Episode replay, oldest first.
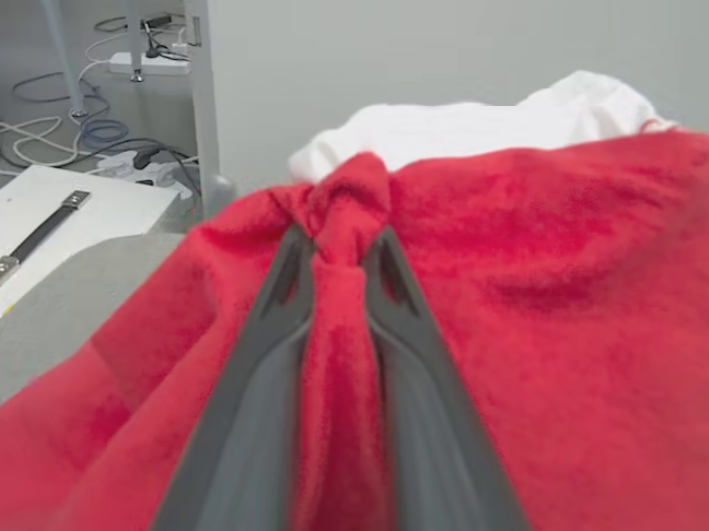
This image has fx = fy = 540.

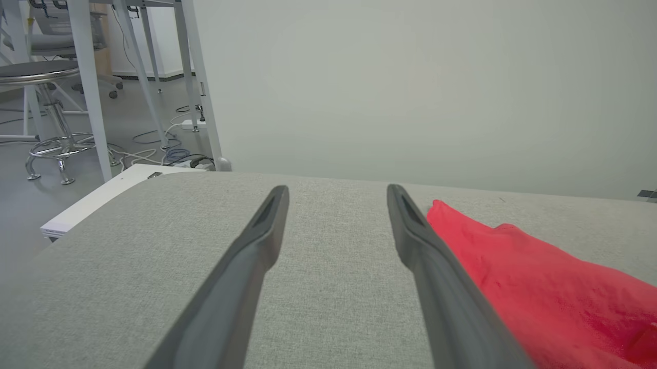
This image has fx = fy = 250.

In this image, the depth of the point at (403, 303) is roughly 0.23 meters.
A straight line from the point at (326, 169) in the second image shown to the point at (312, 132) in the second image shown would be 0.11 meters long.
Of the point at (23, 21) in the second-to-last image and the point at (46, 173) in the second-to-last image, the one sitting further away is the point at (23, 21) in the second-to-last image.
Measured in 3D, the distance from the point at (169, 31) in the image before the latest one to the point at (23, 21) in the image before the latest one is 0.53 meters.
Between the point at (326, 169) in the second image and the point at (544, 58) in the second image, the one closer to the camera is the point at (544, 58) in the second image.
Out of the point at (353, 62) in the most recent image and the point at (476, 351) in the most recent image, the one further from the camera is the point at (353, 62) in the most recent image.
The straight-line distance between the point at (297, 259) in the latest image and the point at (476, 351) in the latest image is 0.24 meters.
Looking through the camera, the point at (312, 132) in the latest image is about 0.64 meters away.
